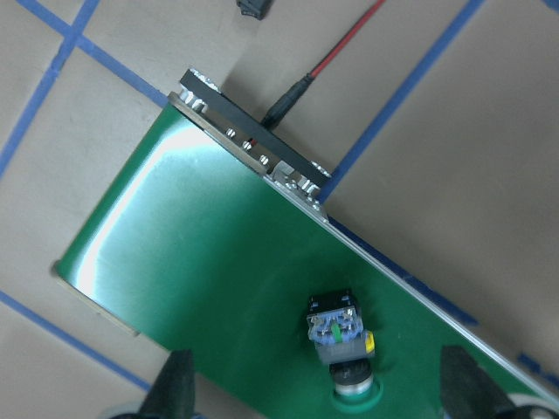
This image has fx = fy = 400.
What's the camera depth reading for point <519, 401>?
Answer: 306 mm
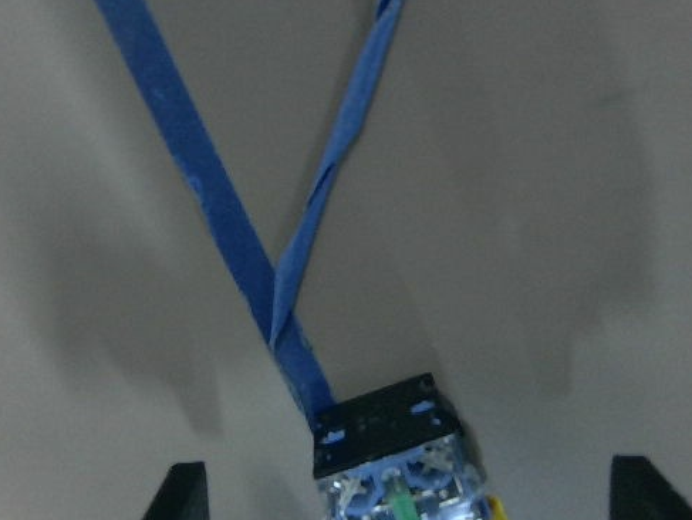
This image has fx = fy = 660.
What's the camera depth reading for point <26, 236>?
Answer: 155 mm
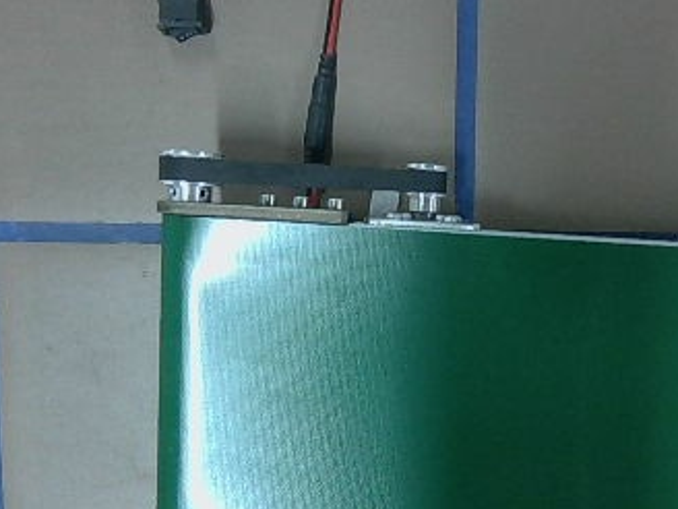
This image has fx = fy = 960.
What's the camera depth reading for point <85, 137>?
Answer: 484 mm
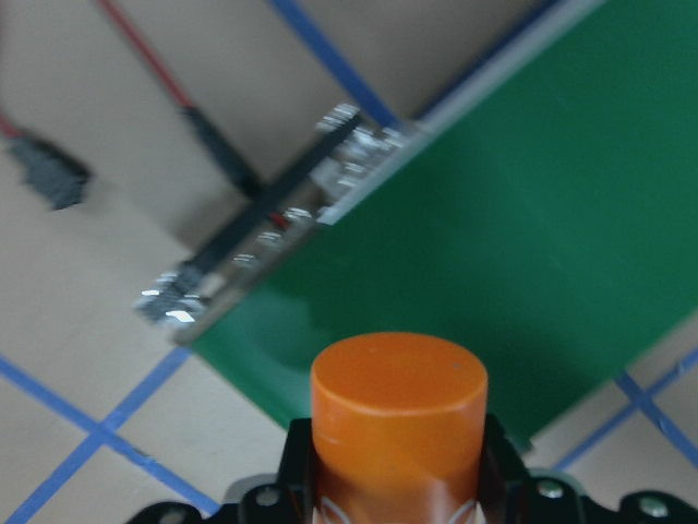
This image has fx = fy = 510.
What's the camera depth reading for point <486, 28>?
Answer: 253 mm
